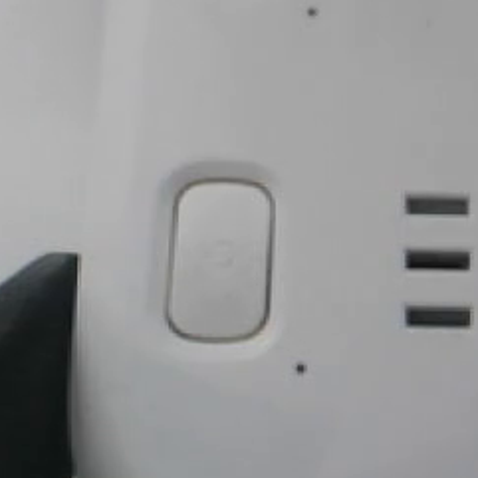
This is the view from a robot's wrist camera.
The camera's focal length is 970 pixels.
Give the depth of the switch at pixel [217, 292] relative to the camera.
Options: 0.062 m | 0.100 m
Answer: 0.100 m
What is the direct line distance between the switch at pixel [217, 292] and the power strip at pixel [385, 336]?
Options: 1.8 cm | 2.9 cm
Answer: 1.8 cm
